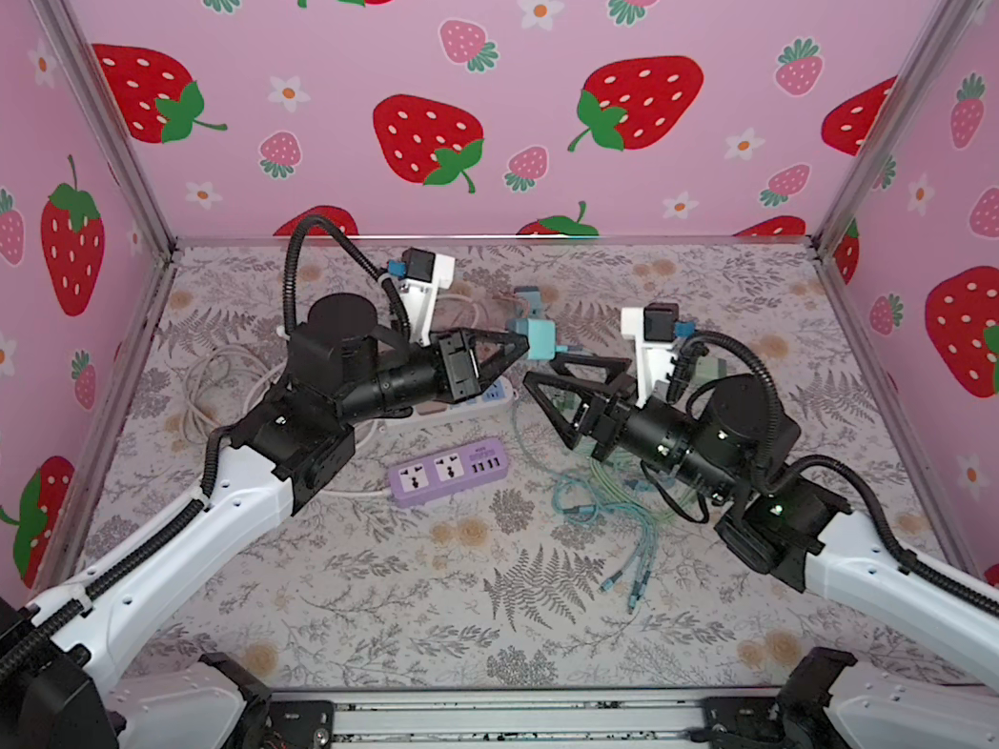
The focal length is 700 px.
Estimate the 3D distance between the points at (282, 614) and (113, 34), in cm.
81.7
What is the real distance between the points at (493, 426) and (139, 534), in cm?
60.1
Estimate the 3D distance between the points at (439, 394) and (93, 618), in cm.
32.3
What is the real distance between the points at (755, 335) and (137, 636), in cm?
97.1
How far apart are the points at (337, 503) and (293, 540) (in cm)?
7.3
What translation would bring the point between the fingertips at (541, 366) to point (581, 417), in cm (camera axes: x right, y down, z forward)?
2.9, 4.2, -6.2
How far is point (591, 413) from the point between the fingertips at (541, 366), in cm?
9.2
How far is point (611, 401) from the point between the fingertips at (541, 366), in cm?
10.4
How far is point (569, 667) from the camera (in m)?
0.808
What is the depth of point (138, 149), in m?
1.108
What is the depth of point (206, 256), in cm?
122.3
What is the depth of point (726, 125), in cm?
110.8
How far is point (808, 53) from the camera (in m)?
1.012
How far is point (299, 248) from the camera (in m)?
0.555
